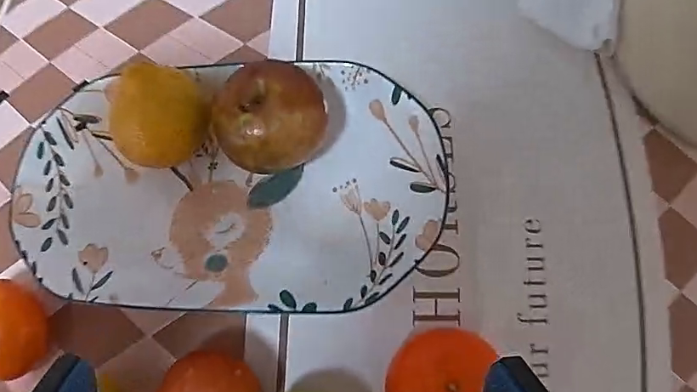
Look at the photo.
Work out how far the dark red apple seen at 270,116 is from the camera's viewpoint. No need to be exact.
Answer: 11 in
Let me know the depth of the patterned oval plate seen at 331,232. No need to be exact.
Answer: 12 in
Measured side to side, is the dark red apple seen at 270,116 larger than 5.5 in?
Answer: no
